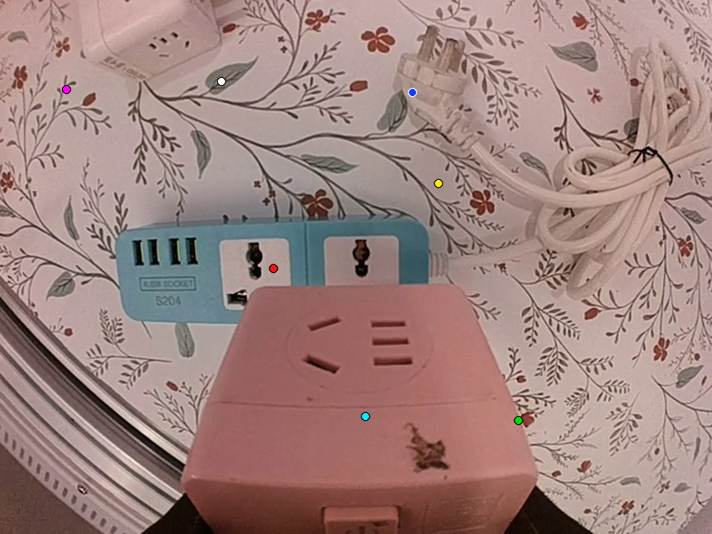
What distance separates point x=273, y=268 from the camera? 176 millimeters
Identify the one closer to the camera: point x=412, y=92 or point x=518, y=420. Point x=518, y=420
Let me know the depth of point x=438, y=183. 199 millimeters
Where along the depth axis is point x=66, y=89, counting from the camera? 187 millimeters
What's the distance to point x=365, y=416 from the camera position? 62 millimeters
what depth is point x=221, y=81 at 189 millimeters
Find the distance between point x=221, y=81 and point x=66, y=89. 116 millimeters
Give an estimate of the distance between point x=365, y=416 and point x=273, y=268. 123 millimeters
